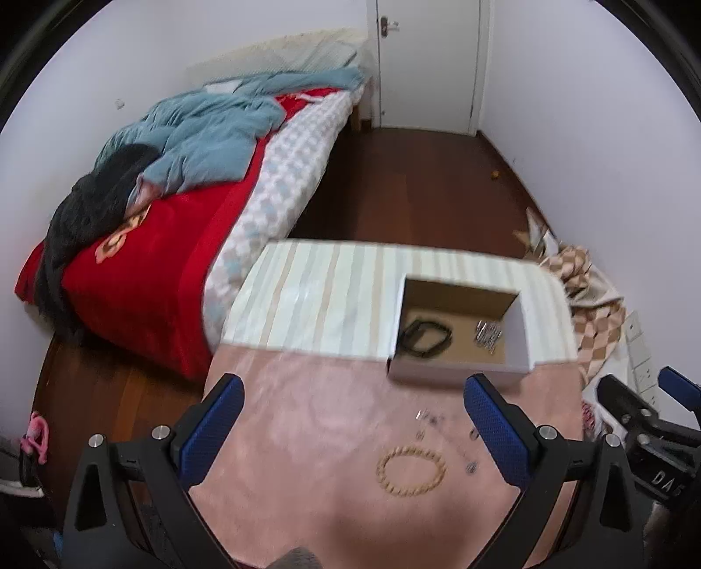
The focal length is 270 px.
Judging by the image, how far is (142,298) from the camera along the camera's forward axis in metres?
0.409

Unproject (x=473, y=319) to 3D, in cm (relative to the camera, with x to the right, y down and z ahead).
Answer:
(18.6, 3.4, 38.2)

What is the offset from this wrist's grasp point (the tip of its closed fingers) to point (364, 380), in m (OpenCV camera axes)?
(0.016, 0.075, 0.213)

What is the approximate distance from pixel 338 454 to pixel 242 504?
0.485ft

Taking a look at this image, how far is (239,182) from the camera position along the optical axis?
57.5 cm

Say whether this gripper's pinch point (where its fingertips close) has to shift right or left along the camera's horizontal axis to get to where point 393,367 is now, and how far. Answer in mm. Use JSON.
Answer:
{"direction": "right", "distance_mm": 49}

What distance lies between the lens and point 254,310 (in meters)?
0.414

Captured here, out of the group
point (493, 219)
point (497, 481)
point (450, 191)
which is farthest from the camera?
point (450, 191)

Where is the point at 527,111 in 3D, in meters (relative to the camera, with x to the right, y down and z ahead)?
(1.032, -1.098, 1.047)

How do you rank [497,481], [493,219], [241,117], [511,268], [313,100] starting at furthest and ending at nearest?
[493,219], [313,100], [241,117], [511,268], [497,481]

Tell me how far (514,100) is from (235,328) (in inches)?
77.11

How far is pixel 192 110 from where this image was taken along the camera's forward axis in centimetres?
71.4

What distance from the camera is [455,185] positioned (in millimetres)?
1402

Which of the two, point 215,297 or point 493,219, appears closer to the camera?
point 215,297

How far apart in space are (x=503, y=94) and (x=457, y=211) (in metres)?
1.125

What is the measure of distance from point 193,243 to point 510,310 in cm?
55.3

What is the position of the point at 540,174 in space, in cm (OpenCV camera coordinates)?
(102.0, -66.9, 108.3)

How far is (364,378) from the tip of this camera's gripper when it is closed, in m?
0.227

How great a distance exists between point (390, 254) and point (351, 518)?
41.8 centimetres

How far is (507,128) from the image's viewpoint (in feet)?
4.432

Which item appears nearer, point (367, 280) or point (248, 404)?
point (248, 404)

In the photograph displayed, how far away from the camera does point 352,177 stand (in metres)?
1.465

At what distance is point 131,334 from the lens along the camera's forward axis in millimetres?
496

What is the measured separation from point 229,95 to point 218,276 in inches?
35.05

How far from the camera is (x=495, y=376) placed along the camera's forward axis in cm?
28.5

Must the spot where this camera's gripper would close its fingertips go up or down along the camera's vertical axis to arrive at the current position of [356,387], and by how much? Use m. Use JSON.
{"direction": "down", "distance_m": 0.083}

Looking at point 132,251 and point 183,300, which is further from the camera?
point 132,251
